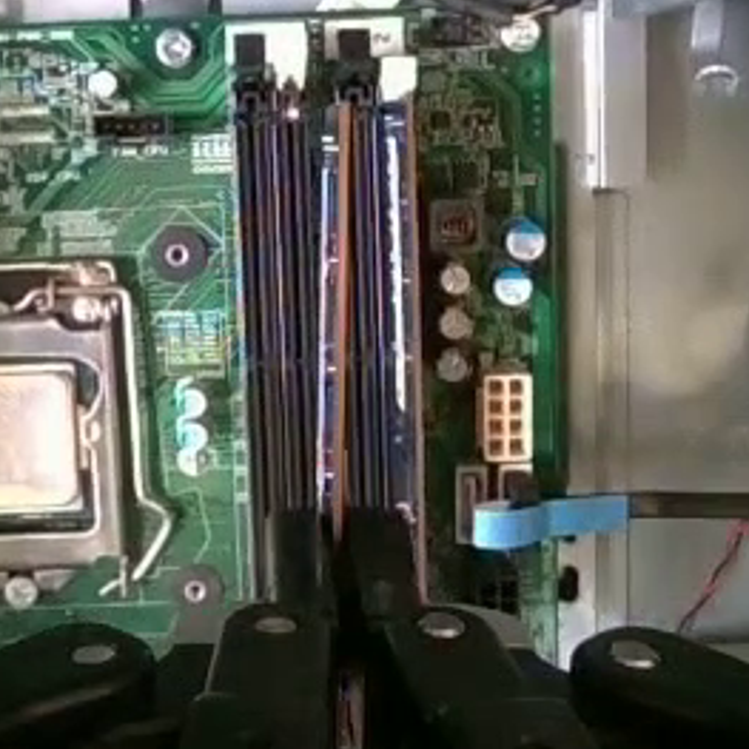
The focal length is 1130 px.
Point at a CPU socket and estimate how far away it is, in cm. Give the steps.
Location: (15, 351)
Endpoints: (2, 267), (43, 575)
Apparent span = sqrt((43 - 2)^2 + (575 - 267)^2) = 311 px
Real span: about 6.8 cm
Distance from the camera = focal length * real span / apparent span = 1130 * 6.8 / 311 = 24.7 cm
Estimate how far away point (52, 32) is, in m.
0.23
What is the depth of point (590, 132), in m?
0.25
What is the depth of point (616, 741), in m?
0.11
